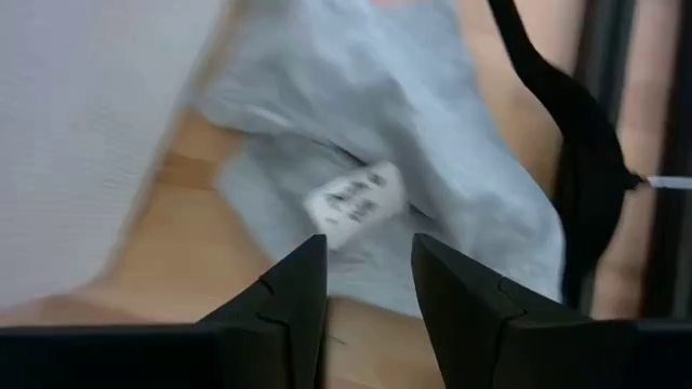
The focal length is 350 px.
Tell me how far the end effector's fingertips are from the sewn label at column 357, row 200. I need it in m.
0.075 metres
